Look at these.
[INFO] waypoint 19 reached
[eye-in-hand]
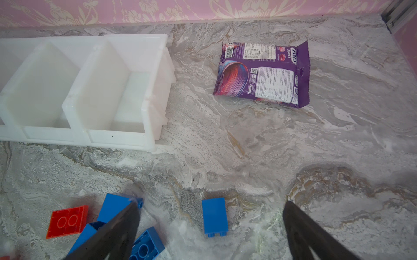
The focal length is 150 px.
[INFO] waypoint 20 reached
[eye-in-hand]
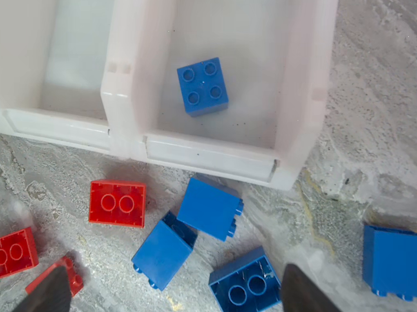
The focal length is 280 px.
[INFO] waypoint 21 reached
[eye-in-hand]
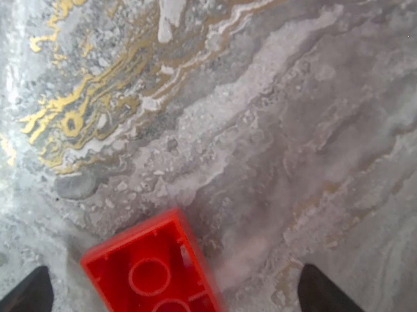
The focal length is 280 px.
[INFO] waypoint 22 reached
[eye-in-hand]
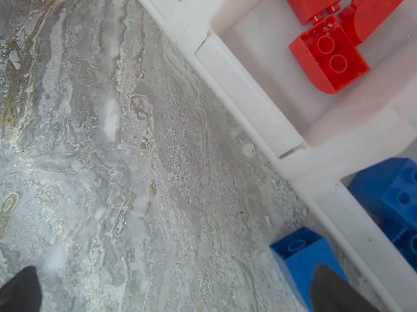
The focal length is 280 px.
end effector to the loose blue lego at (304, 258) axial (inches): 2.4
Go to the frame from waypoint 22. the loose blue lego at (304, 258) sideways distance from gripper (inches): right by 3.5
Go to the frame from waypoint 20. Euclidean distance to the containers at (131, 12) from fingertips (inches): 5.6
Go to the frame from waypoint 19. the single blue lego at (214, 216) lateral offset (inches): right by 0.3
